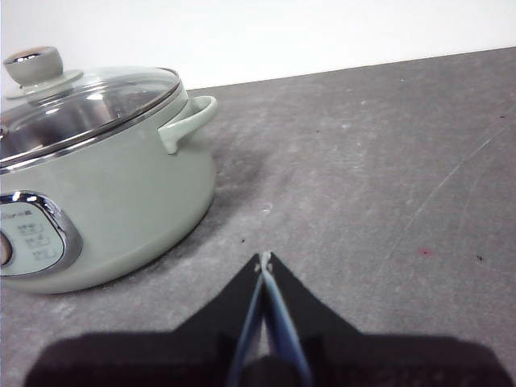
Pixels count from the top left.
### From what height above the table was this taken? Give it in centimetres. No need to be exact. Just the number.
22

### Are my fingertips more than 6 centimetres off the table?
yes

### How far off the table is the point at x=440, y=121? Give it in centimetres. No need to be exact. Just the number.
0

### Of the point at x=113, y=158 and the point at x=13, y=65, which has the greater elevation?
point at x=13, y=65

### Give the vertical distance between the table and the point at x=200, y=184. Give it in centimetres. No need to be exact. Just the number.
5

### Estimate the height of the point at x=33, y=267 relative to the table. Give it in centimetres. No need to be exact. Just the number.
6

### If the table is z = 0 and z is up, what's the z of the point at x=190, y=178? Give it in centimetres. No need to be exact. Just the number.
6

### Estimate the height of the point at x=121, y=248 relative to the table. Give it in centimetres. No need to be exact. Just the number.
4

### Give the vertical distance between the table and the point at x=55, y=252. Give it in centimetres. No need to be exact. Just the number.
7

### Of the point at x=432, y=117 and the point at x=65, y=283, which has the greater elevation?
point at x=65, y=283

